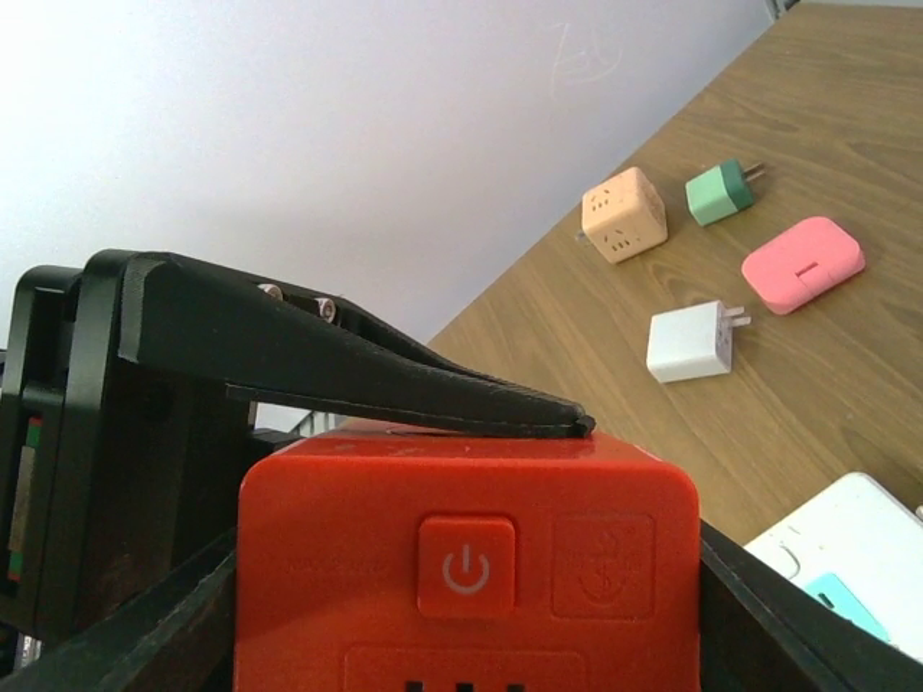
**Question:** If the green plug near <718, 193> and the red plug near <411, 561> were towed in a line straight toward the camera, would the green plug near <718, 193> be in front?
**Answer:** No

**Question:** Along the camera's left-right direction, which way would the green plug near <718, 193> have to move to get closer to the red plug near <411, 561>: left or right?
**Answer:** Left

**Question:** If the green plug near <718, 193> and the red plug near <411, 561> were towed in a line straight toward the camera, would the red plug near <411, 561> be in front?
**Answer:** Yes

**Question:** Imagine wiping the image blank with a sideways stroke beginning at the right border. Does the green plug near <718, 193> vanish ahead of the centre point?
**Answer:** Yes

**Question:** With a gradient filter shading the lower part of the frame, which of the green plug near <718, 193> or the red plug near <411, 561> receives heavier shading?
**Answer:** The red plug

